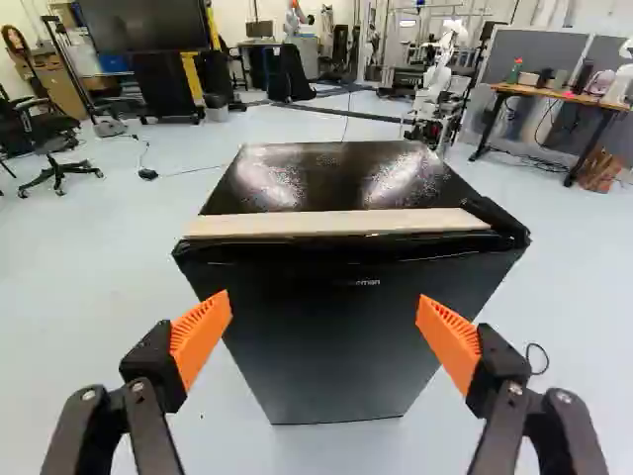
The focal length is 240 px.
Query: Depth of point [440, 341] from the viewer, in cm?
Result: 14.8 centimeters
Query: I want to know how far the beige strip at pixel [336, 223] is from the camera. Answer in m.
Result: 0.351 meters
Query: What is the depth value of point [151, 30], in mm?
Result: 2822 millimeters
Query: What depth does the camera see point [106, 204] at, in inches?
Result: 74.4 inches
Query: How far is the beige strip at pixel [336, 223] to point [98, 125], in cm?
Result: 455.6 centimeters
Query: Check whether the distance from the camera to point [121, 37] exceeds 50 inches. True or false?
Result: true
